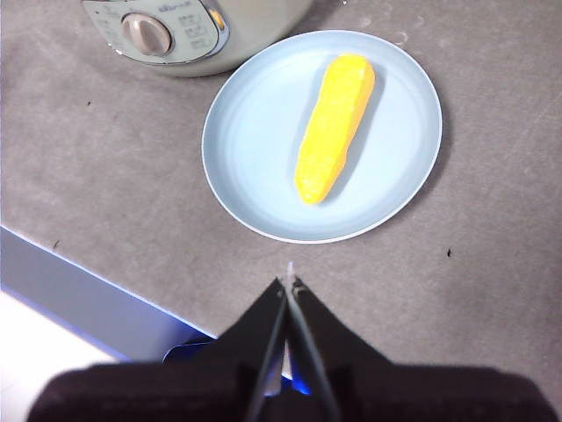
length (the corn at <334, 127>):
131 mm
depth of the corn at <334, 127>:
310 mm
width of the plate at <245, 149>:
199 mm
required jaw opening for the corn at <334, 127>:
38 mm
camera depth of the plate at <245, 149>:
360 mm
